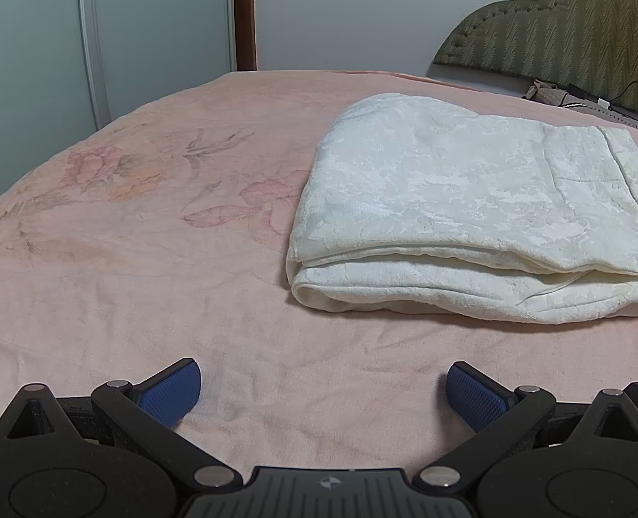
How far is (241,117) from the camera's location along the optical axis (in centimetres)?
49.6

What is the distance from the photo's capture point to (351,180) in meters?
0.29

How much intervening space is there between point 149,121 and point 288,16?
1077 mm

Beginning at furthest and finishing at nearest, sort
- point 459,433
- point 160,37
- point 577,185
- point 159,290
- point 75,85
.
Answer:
point 160,37 → point 75,85 → point 577,185 → point 159,290 → point 459,433

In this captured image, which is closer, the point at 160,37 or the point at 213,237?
the point at 213,237

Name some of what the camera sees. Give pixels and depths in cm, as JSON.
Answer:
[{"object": "cream-white pants", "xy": [477, 207], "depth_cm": 27.0}, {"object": "pink floral blanket", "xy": [101, 259], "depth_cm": 28.8}]

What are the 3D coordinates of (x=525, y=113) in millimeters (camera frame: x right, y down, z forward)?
(333, -243, 545)

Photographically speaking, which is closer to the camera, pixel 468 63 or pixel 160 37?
pixel 160 37

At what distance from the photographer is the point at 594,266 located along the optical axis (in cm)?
21.0

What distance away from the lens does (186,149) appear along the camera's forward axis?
0.44m

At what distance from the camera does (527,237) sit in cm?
23.3

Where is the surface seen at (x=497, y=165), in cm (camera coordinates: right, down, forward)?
(16.1, -8.7, 32.3)

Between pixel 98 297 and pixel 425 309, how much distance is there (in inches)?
8.93

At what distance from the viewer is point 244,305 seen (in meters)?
0.24

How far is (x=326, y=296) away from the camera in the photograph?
9.26 inches

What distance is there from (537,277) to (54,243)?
0.40 metres

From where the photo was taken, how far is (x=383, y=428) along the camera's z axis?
173 mm

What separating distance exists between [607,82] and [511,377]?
1484mm
